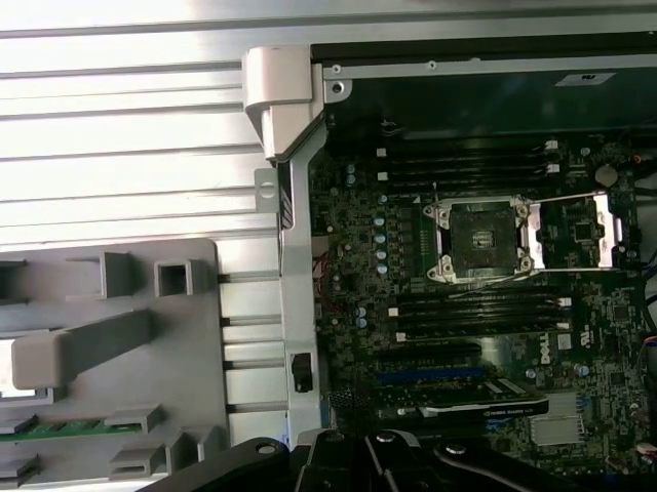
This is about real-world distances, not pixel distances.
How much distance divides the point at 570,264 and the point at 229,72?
0.36 m

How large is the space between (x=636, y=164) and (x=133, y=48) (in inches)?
18.96

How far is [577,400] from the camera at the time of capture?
352 millimetres

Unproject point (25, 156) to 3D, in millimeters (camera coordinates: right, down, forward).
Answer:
(-280, -87, 374)

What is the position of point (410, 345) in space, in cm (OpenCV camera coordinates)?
(7.2, 8.3, 35.3)

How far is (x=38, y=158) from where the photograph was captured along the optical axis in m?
0.37

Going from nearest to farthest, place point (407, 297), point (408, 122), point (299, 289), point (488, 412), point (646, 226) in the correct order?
1. point (299, 289)
2. point (488, 412)
3. point (408, 122)
4. point (407, 297)
5. point (646, 226)

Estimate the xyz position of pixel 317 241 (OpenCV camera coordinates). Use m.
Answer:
(-0.007, -0.007, 0.326)

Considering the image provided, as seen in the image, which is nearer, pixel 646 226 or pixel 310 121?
pixel 310 121

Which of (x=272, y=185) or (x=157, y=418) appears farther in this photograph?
(x=157, y=418)

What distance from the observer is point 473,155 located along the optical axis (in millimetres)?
359

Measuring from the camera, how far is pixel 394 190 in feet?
1.17

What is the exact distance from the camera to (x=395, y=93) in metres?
0.24

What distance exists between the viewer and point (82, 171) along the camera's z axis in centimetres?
37.4

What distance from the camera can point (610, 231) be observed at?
30.7 cm

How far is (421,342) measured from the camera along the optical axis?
354 millimetres

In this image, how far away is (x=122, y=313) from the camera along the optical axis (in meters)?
0.36

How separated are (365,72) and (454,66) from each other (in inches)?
1.82

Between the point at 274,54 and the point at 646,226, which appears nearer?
the point at 274,54

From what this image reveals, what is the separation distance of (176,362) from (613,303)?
0.40 metres

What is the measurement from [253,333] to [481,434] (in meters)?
0.22

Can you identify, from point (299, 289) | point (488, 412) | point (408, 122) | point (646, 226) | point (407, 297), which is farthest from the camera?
point (646, 226)

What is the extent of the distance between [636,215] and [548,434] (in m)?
0.22
